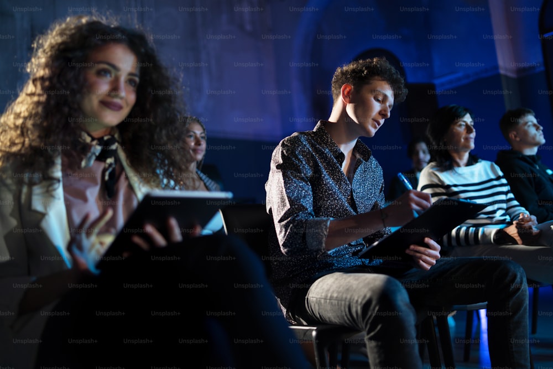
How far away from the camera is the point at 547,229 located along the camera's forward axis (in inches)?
81.4

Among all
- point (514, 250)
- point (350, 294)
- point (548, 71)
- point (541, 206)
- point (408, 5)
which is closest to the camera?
point (350, 294)

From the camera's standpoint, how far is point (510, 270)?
1505 mm

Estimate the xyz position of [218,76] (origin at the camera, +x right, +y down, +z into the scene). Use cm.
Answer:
(-67, -125, 563)

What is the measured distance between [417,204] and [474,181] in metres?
1.17

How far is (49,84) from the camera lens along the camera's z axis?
112 cm

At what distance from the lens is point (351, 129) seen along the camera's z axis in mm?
1696

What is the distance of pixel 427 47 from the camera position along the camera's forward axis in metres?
5.55

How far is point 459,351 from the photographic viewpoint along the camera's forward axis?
231 cm

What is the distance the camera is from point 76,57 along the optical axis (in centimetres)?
112

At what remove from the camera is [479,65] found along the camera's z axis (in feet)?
16.5

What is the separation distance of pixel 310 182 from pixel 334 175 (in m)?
0.10

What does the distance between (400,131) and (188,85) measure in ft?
8.33

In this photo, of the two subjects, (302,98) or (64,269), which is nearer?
(64,269)

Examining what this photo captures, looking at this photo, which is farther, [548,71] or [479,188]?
[548,71]

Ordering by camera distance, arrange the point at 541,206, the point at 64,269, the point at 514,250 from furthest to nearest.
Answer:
1. the point at 541,206
2. the point at 514,250
3. the point at 64,269

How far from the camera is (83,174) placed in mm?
1099

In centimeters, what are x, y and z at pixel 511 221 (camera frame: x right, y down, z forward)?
(114, 18, 237)

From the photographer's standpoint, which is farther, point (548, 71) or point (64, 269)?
point (548, 71)

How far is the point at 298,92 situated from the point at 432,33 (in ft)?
5.71

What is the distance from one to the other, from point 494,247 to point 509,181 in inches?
27.7

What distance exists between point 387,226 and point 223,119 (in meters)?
4.44

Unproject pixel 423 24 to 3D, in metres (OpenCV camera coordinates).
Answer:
(1.69, -1.84, 5.62)
